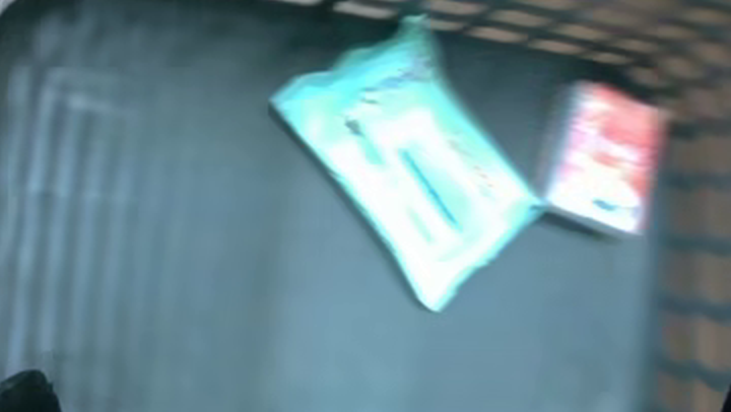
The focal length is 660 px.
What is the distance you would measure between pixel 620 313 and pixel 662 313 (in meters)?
0.023

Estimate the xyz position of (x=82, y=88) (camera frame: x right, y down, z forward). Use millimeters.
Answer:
(-128, -53, 301)

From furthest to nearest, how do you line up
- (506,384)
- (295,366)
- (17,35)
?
(506,384) > (295,366) > (17,35)

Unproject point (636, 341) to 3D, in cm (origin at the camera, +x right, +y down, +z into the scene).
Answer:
(15.8, 7.9, 37.9)

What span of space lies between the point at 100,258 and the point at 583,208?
0.789ft

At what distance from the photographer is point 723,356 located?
33.3 centimetres

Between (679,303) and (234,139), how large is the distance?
0.258 meters

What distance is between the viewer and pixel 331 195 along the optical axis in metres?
0.334

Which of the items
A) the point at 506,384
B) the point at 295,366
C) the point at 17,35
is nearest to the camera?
the point at 17,35

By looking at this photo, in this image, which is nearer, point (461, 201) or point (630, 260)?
point (461, 201)

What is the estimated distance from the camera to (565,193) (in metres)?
0.344

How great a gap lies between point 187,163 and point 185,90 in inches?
1.36

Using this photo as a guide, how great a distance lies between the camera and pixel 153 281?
0.311 m

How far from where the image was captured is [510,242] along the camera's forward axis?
0.360 meters

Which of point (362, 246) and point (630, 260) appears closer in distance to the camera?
point (362, 246)

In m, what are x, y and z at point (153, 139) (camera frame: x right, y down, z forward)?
(-0.098, -0.031, 0.310)

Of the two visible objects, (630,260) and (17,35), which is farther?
(630,260)

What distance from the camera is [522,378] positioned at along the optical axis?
0.362 m

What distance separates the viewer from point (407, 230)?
0.329 m

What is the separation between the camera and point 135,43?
0.307 metres

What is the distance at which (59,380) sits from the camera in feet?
0.982

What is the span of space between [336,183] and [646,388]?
214 mm

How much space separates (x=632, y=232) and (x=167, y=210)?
243 millimetres
